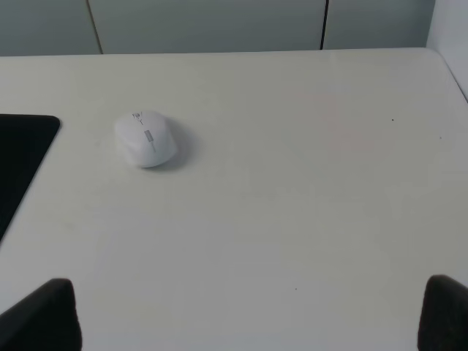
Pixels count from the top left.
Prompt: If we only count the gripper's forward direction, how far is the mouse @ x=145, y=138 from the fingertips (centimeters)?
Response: 35.4

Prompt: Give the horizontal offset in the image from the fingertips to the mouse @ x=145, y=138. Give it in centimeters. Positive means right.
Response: -9.7

